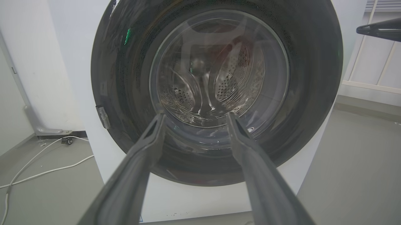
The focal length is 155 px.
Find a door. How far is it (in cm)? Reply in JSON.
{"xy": [313, 93], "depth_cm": 33.7}
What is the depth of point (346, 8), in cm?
30.2
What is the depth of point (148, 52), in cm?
29.4
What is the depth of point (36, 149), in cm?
90.0
